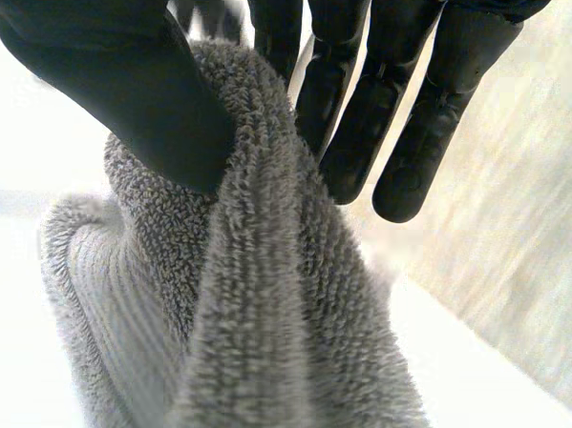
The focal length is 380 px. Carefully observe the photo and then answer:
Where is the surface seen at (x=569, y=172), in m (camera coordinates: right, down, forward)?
(0.386, -0.057, 0.511)

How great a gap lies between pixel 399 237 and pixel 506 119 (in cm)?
24.6

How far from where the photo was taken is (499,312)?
0.550m

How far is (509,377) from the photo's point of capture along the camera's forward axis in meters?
0.513

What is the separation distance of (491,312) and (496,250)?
0.302 feet

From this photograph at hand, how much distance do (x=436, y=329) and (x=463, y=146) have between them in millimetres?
289

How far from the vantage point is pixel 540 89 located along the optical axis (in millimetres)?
539

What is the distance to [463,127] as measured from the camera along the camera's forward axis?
0.603 meters

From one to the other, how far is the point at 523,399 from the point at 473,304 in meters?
0.140

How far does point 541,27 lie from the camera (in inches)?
21.37

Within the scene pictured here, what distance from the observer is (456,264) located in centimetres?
59.3

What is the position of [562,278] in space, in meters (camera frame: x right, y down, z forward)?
(0.373, 0.087, 0.506)

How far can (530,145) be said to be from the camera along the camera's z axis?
0.541m

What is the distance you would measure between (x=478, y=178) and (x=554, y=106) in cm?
13.7

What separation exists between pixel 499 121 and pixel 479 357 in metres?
0.348

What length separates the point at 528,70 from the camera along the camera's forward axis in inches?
21.65

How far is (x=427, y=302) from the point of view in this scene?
607 millimetres

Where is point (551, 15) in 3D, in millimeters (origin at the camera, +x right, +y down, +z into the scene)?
(380, -285, 536)
